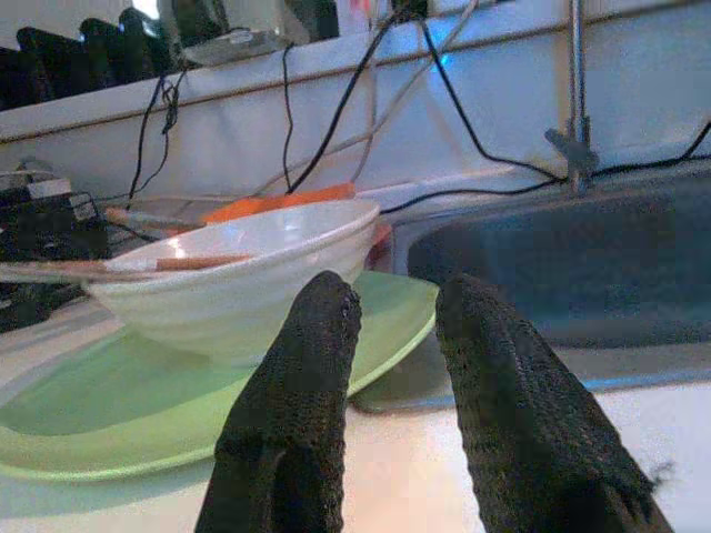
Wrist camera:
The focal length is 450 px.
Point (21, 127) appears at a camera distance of 0.654 m.
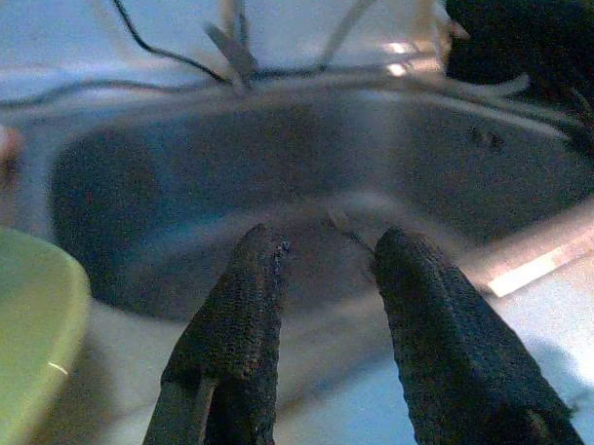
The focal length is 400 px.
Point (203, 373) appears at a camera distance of 0.061 m.
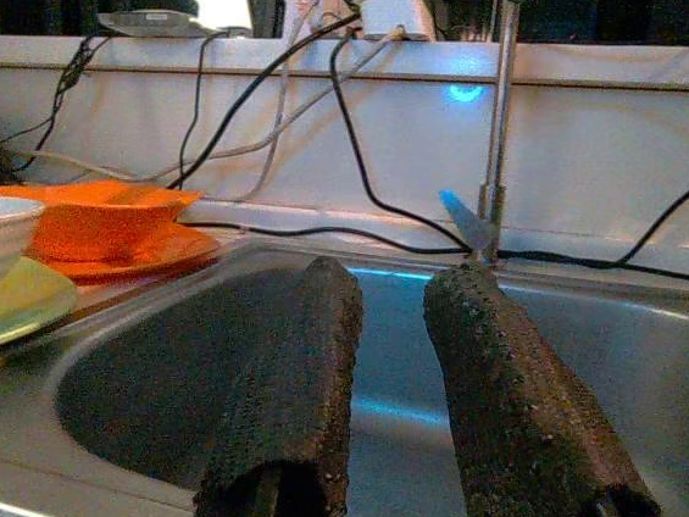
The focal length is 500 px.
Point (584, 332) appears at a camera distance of 0.454 m.
